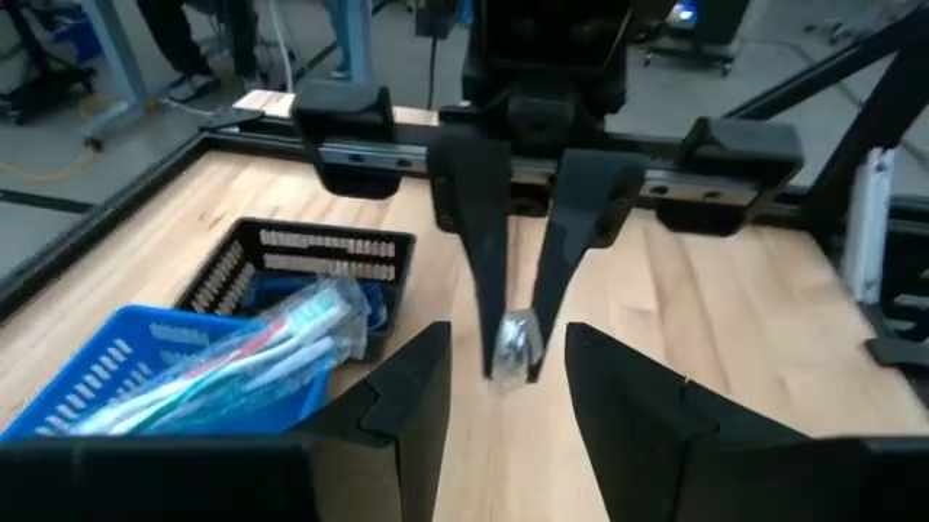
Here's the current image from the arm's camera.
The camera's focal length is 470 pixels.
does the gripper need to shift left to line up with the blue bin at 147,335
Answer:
yes
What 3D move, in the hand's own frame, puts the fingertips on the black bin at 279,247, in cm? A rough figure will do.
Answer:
left by 17 cm; down by 7 cm; forward by 29 cm
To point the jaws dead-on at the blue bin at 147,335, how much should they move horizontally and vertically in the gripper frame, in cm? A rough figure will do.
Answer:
left by 23 cm; down by 10 cm
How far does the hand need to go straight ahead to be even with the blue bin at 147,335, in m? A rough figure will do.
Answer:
0.19 m
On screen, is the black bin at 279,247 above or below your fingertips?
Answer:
above
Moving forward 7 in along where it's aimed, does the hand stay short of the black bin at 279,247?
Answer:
yes
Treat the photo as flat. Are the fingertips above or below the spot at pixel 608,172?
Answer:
below
